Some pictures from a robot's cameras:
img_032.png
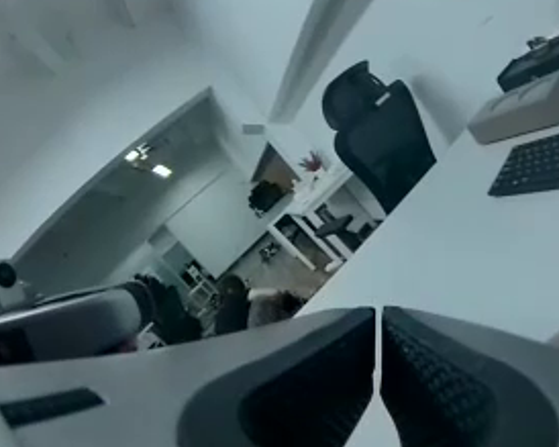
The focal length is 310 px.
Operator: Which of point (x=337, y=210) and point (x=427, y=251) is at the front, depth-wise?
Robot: Point (x=427, y=251).
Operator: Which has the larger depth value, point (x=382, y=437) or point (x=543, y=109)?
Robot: Point (x=543, y=109).
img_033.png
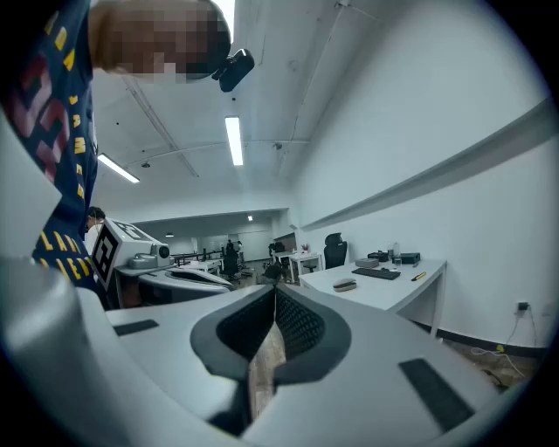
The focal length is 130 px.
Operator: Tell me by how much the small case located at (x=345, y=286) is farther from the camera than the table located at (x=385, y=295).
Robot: 20.7 centimeters.
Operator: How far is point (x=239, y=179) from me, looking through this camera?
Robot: 379.9 centimeters.
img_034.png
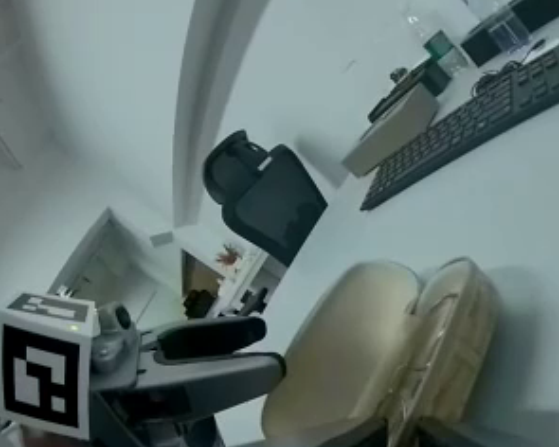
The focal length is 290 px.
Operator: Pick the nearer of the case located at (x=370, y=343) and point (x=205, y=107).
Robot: The case located at (x=370, y=343).
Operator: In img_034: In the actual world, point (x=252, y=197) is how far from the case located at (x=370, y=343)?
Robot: 92.7 centimeters.
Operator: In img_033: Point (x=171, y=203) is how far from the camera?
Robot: 324.8 centimeters.
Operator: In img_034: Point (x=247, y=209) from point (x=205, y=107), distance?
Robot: 76.2 centimeters.
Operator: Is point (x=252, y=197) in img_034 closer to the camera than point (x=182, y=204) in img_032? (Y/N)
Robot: Y.
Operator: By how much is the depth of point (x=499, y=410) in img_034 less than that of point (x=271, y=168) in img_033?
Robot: 361.3 centimeters.
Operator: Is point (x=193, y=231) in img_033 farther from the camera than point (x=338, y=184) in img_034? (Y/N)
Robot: Y.
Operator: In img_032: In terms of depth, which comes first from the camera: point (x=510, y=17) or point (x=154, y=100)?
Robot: Point (x=510, y=17).
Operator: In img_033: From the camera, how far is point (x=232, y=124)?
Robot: 165.9 centimeters.
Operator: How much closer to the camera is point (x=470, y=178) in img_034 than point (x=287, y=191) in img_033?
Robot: 386.4 centimeters.
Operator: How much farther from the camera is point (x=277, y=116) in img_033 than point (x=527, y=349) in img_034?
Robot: 180.5 centimeters.
